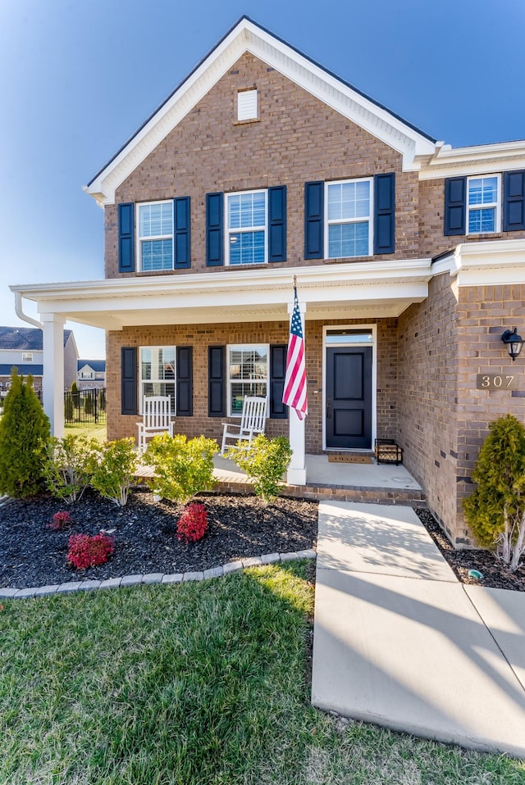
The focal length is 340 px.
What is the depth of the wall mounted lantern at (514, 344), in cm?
348.4
